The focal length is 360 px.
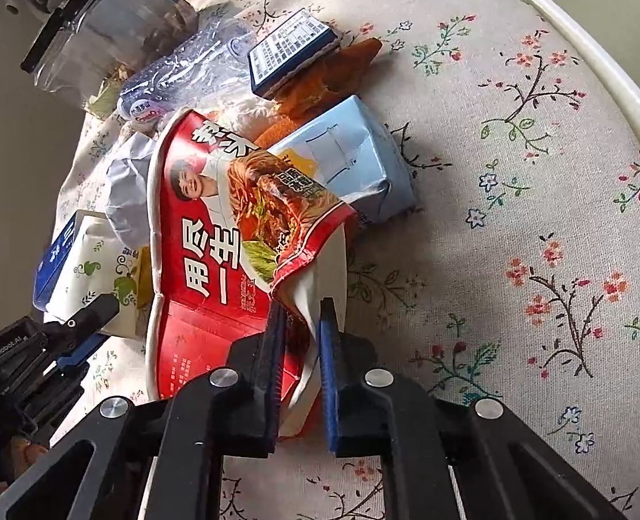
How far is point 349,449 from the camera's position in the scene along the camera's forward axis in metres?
0.069

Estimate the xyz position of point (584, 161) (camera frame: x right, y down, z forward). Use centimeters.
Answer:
(11.9, -4.0, 12.2)

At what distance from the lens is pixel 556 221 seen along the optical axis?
0.126 metres

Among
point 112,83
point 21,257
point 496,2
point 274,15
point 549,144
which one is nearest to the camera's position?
point 549,144

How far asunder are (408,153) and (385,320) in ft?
0.274

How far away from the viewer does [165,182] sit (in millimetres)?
127

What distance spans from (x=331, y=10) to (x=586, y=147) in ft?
0.701

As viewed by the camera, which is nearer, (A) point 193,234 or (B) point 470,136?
(A) point 193,234

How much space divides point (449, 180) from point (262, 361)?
12.0 centimetres

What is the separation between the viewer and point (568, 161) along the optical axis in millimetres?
127

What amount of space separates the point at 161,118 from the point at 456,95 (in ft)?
0.971

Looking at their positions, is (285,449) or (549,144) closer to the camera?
(549,144)

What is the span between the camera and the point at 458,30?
0.168m

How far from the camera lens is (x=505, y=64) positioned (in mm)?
149

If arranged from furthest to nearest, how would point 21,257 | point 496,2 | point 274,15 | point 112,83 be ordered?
point 21,257, point 112,83, point 274,15, point 496,2

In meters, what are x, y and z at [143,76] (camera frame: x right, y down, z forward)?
(-0.171, -0.174, 0.279)

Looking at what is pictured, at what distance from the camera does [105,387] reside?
26.5cm

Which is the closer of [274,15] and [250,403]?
[250,403]

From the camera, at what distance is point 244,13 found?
0.903 ft

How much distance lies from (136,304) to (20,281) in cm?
110.6

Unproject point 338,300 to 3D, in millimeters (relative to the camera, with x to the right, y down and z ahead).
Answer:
(6, 14, 123)

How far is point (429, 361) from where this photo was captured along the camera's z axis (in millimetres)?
144

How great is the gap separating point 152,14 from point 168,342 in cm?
38.2
